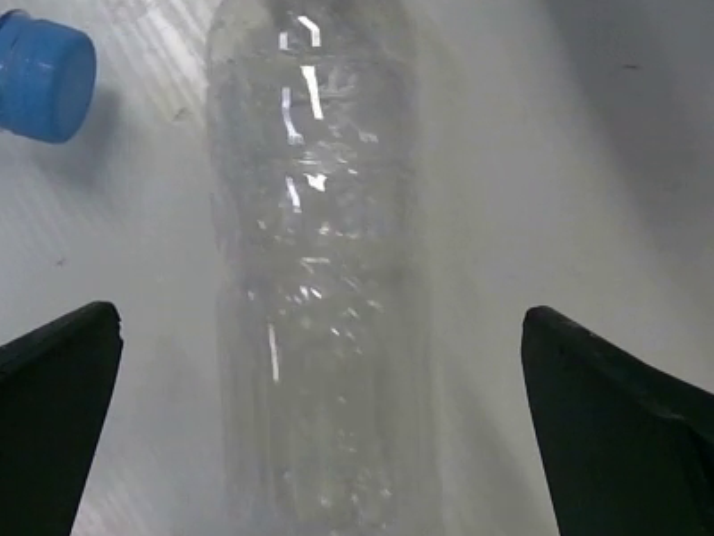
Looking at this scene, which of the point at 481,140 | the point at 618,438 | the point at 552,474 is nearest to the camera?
the point at 618,438

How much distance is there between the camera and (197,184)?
229mm

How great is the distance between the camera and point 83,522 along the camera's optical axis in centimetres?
23.1

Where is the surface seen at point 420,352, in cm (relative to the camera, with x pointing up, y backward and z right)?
(-2.9, -24.5, 2.2)

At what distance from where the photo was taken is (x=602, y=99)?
0.250 metres

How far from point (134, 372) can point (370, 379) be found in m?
0.079

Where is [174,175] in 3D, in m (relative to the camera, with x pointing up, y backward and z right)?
(0.030, -0.228, -0.060)

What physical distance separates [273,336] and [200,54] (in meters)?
0.097

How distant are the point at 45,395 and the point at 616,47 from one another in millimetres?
222

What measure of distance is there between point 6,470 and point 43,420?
13mm

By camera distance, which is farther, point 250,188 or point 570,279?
point 570,279

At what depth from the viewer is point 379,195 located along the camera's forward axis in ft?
0.781

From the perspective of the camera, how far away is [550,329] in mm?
131

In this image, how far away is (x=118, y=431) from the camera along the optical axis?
0.757ft

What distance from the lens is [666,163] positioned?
255 millimetres

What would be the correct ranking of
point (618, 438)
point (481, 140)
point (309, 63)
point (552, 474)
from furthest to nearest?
point (481, 140) > point (309, 63) > point (552, 474) > point (618, 438)

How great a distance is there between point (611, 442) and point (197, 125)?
0.170m

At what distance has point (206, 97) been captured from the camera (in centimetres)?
22.8

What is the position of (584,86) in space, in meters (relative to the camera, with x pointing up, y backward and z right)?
(0.065, -0.248, 0.081)

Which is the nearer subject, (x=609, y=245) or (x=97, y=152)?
(x=97, y=152)

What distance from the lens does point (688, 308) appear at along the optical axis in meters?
0.260

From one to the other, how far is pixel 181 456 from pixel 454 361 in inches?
3.85

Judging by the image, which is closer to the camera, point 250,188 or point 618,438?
point 618,438
